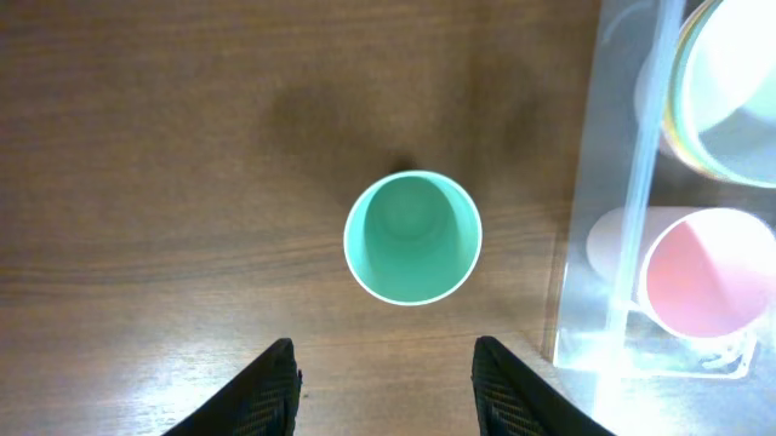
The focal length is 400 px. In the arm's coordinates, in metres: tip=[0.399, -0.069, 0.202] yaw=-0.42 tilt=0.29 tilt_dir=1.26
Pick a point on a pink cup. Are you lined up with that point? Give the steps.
Pink cup: pixel (707, 252)
Spot straight below the gripper: (397, 217)
Offset right in the picture ≈ 0.187 m
Offset up in the picture ≈ -0.007 m
Picture right, in the arm's axes = (cos(yaw), sin(yaw)) = (cos(-0.42), sin(-0.42)) = (0.913, -0.408)
Picture up, in the arm's axes = (-sin(yaw), cos(yaw)) = (0.408, 0.913)
Move = offset right × picture right + offset up × picture up = 0.187 × (0.913, -0.408) + (-0.007) × (0.408, 0.913) = (0.168, -0.083) m
New position = tip + move = (0.399, -0.069) + (0.168, -0.083) = (0.567, -0.152) m
Distance to move = √(0.168² + (-0.083)²) = 0.187 m
Lined up (within 0.02 m)? 0.187 ≥ 0.02, so no
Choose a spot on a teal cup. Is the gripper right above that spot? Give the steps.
Teal cup: pixel (414, 225)
Spot straight below the gripper: (397, 217)
Offset right in the picture ≈ 0.013 m
Offset up in the picture ≈ -0.006 m
Picture right, in the arm's axes = (cos(yaw), sin(yaw)) = (cos(-0.42), sin(-0.42)) = (0.913, -0.408)
Picture up, in the arm's axes = (-sin(yaw), cos(yaw)) = (0.408, 0.913)
Move = offset right × picture right + offset up × picture up = 0.013 × (0.913, -0.408) + (-0.006) × (0.408, 0.913) = (0.009, -0.011) m
New position = tip + move = (0.399, -0.069) + (0.009, -0.011) = (0.408, -0.080) m
Distance to move = √(0.009² + (-0.011)²) = 0.014 m
Lined up (within 0.02 m)? 0.014 < 0.02, so yes
